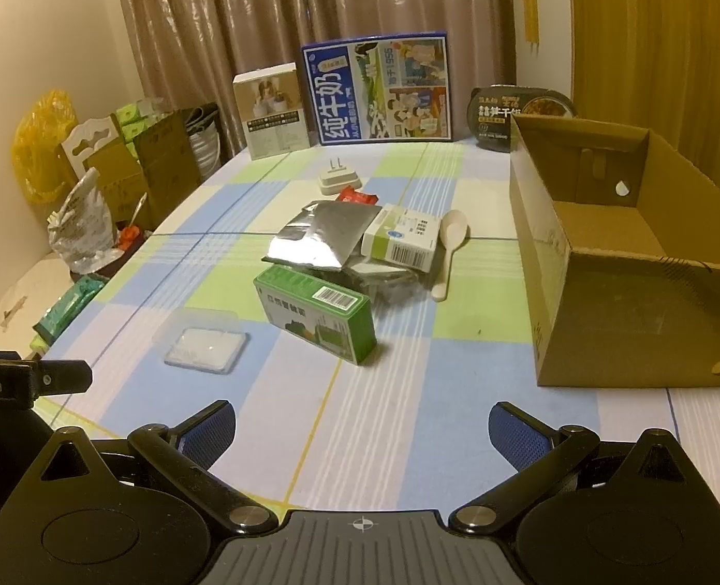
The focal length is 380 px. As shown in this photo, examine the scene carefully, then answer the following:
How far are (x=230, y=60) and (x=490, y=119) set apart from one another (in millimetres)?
1410

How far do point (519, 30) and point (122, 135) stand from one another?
1.526 m

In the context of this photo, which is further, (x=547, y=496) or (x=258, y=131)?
(x=258, y=131)

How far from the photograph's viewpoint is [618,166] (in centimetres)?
45.0

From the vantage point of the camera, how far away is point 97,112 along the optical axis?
1.473m

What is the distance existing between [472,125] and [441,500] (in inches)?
25.76

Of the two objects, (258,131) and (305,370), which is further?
(258,131)

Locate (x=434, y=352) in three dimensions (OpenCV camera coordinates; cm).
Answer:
(6.4, 5.1, 32.5)

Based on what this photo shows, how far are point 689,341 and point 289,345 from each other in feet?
1.144

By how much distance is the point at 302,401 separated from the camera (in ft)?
0.993

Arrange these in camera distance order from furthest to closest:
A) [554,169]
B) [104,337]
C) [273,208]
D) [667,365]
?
[273,208] > [554,169] > [104,337] > [667,365]

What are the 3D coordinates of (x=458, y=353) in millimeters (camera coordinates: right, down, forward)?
(84, 52, 320)

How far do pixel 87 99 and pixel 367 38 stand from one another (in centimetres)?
164.1

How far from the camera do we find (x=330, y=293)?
0.315 meters

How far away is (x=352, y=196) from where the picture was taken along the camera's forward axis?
0.532m

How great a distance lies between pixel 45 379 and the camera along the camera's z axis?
0.134 meters

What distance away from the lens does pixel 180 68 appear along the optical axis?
5.060 feet

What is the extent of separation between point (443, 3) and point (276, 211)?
1295 mm

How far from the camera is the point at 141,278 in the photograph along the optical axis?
1.613 ft

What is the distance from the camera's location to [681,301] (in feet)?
0.674

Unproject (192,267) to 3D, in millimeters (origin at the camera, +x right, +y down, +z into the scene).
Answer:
(-226, -36, 490)

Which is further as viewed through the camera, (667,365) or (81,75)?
(81,75)

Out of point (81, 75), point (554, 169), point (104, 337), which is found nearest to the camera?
point (104, 337)
